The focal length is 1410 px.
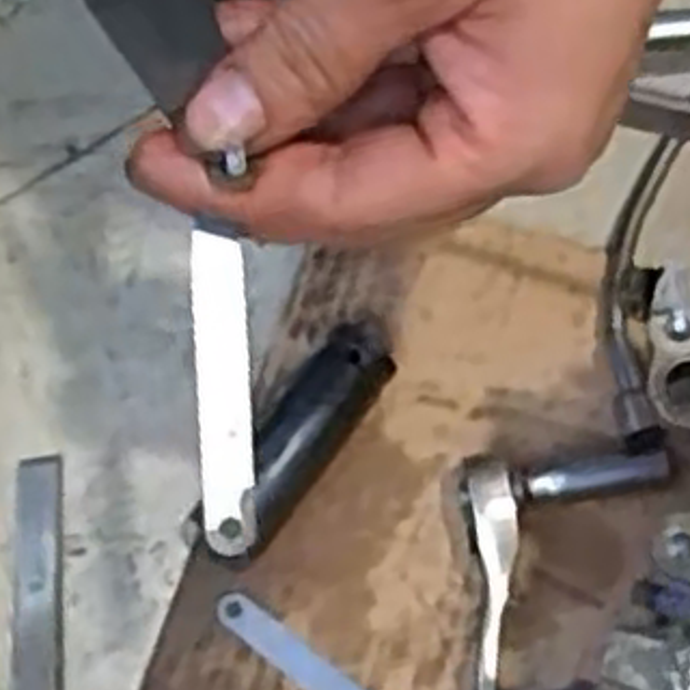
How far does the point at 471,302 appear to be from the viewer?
475mm

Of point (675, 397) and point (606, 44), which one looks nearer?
point (606, 44)

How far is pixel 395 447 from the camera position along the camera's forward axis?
465mm

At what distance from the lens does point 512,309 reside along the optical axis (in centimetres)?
47.2

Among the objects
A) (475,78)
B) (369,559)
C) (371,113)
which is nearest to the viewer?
(475,78)

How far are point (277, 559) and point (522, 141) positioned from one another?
0.224 m

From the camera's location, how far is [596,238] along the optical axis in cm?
48.3

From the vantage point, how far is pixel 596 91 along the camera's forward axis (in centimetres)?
27.2

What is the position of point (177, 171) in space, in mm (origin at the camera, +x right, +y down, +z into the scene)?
(-34, -36, 293)

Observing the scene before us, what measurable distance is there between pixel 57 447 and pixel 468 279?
0.147 m

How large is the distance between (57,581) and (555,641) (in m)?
0.159

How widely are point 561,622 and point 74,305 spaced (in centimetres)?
19.6

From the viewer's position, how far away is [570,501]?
448mm

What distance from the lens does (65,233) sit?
505mm

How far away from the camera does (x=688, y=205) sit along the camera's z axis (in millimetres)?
475

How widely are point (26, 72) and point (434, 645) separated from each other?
0.846ft

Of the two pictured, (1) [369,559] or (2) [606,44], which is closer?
(2) [606,44]

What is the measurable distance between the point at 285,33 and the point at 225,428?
0.270 ft

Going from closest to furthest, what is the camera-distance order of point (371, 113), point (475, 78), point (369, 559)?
1. point (475, 78)
2. point (371, 113)
3. point (369, 559)

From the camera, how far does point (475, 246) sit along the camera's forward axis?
479mm

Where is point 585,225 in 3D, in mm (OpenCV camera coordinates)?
(84, -42, 486)

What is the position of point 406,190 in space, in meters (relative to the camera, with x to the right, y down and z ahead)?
(0.012, -0.031, 0.280)
